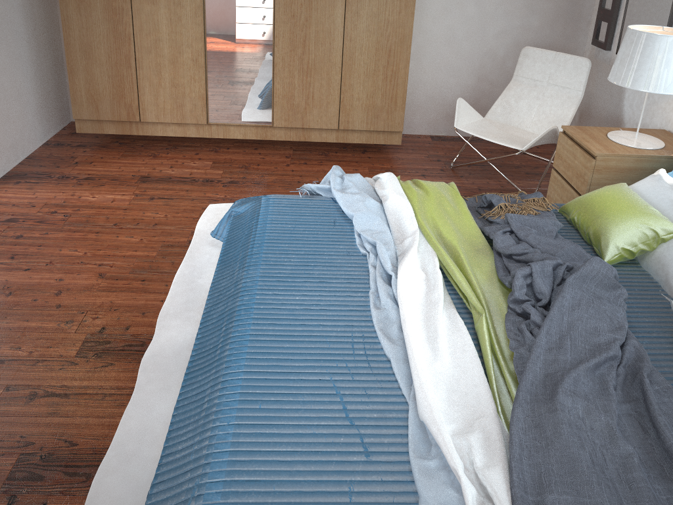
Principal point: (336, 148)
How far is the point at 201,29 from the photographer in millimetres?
3604

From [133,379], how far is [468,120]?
262 centimetres

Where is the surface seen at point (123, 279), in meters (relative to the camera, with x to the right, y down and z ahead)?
(-0.94, 0.58, 2.54)

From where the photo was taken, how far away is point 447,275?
6.81 feet

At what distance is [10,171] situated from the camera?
352 cm

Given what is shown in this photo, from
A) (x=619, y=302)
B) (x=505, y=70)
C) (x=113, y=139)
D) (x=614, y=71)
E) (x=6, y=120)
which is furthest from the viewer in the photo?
(x=505, y=70)

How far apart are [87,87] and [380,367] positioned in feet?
9.40

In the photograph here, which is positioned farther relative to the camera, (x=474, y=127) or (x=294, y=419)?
(x=474, y=127)

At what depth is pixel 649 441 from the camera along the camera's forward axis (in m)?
1.35

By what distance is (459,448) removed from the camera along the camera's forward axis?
1361mm

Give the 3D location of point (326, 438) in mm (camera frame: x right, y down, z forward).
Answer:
(-26, 727, 1439)

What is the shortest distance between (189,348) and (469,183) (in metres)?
2.19

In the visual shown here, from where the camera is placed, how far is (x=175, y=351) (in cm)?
209

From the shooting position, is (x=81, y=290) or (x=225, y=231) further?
(x=225, y=231)

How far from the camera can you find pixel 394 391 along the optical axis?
160 centimetres

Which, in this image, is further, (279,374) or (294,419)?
(279,374)

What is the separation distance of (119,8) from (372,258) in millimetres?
2391

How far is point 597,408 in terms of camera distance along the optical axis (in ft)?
4.54

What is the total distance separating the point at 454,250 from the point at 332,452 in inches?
38.2

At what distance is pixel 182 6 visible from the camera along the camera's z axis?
3548 mm

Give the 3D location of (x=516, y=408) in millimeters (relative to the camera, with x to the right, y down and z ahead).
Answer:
(443, 637, 1408)

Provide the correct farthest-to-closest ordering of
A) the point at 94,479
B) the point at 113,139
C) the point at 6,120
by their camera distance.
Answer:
the point at 113,139
the point at 6,120
the point at 94,479

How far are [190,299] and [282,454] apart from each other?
1.13 metres
